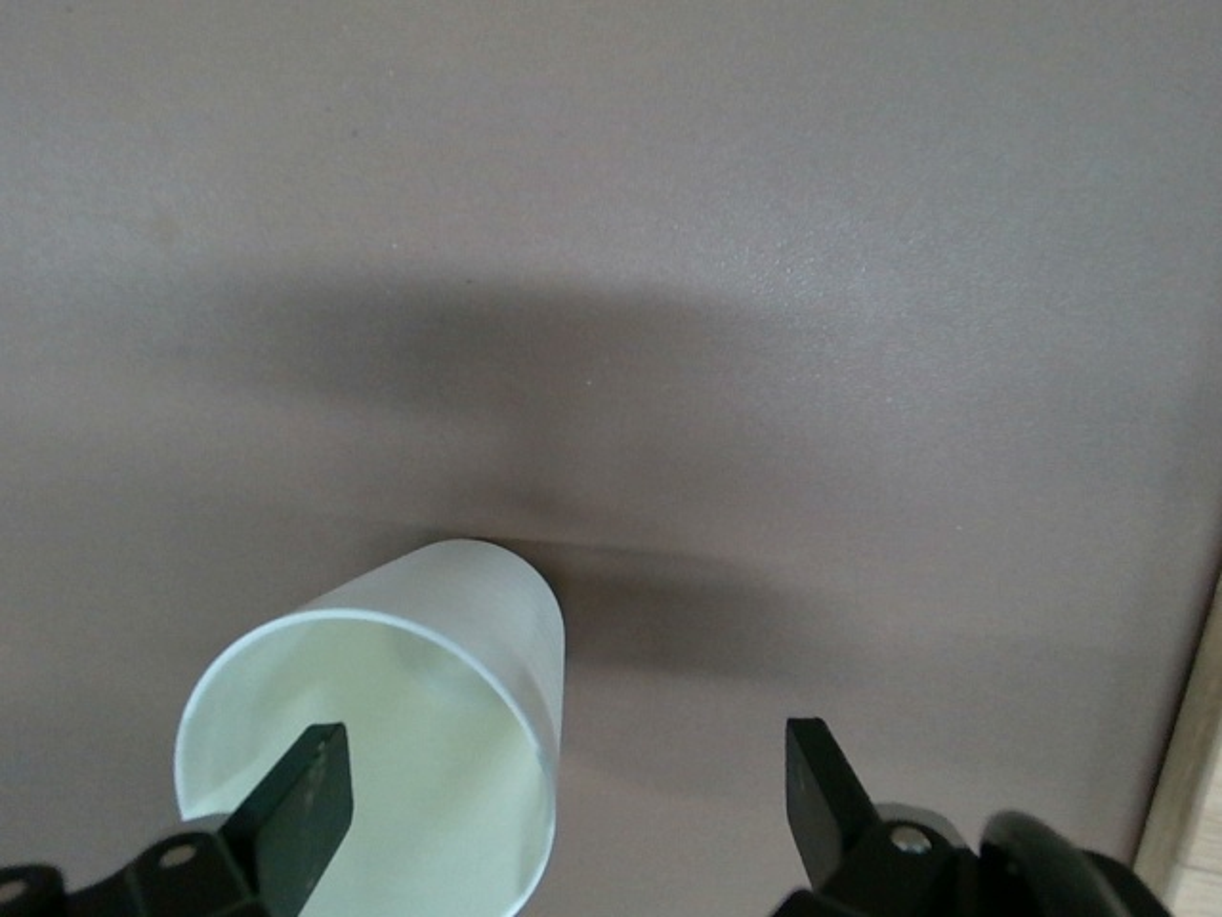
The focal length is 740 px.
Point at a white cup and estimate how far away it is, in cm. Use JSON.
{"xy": [443, 788], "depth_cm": 18.7}
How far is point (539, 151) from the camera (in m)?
0.192
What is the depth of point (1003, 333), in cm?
19.1
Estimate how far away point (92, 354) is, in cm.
21.1
